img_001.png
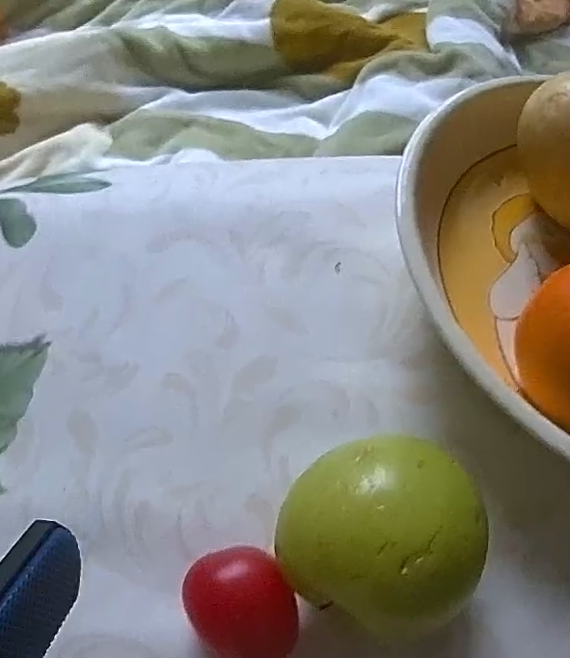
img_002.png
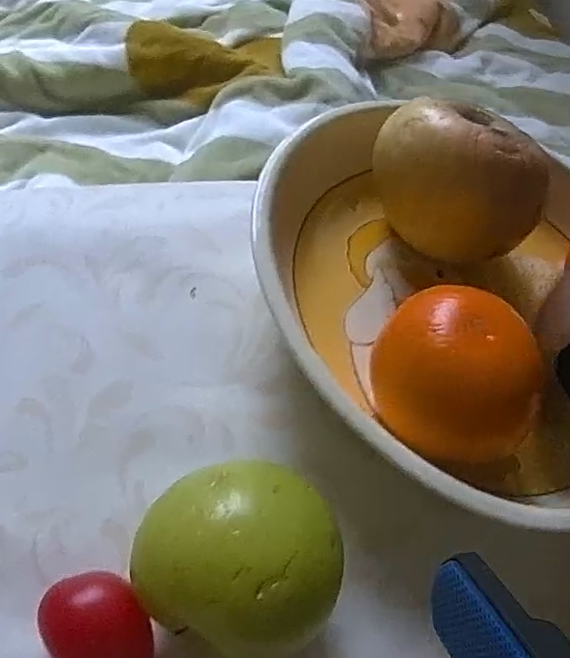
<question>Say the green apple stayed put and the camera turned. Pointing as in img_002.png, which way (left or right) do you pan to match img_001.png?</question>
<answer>Left</answer>
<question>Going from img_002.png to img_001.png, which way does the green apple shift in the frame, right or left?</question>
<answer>Right</answer>
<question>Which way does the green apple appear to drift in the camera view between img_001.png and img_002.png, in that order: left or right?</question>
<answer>Left</answer>
